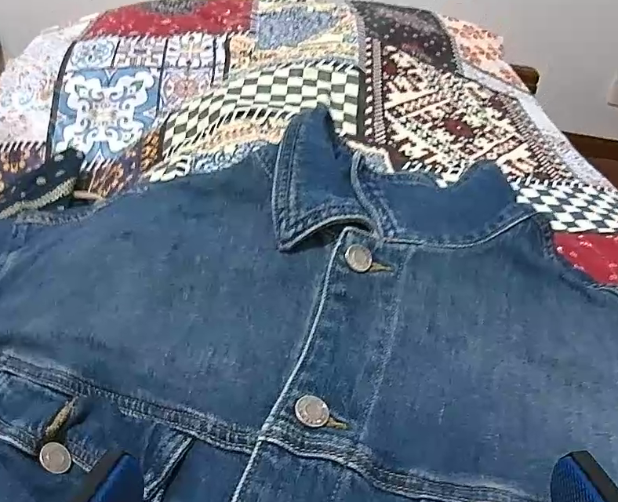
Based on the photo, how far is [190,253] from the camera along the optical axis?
0.289 meters

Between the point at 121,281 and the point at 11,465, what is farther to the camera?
the point at 121,281

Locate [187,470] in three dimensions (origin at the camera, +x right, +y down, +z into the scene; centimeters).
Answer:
(-5.4, 9.2, 18.9)

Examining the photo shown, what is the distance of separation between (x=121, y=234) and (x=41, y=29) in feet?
4.894

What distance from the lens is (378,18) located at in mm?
606

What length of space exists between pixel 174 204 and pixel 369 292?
0.140 meters

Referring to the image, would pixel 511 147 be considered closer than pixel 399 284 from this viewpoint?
No

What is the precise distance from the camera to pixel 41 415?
20.7 cm

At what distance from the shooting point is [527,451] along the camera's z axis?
191 millimetres

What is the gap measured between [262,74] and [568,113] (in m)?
1.361

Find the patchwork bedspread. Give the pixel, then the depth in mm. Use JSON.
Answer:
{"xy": [218, 63], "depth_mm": 584}

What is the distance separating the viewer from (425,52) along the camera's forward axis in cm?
58.4

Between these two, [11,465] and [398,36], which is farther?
[398,36]

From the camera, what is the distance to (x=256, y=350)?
0.240m

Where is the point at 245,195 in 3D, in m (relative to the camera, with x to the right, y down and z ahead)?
(-0.041, -0.036, 0.310)

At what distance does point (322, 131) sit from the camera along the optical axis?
0.321m

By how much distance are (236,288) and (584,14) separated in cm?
149.3

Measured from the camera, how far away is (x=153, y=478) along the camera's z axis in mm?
183

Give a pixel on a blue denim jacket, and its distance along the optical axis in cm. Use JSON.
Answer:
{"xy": [326, 352], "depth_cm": 23.9}
